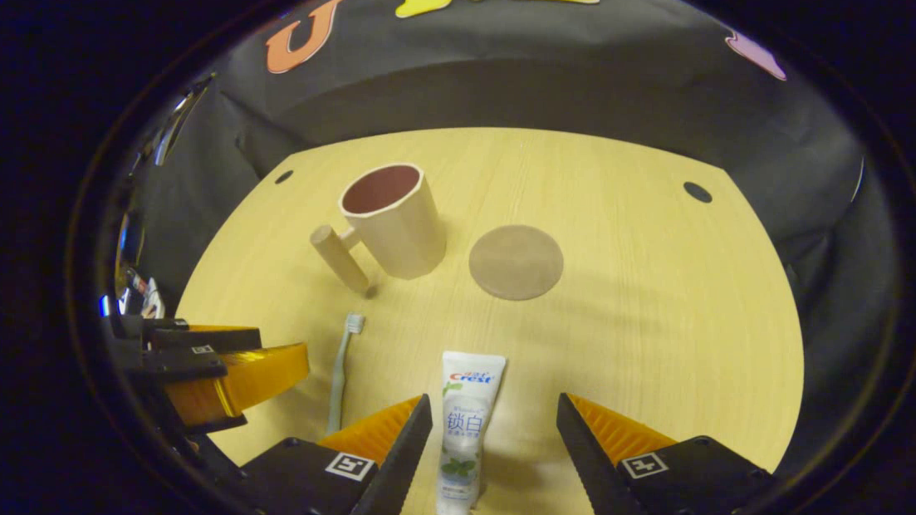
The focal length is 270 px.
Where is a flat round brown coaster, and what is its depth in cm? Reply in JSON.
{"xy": [516, 262], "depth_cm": 24.0}
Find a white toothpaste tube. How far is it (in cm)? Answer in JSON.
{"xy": [465, 429], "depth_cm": 15.5}
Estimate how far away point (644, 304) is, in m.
0.212
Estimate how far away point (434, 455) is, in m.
0.158
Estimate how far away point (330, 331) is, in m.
0.219
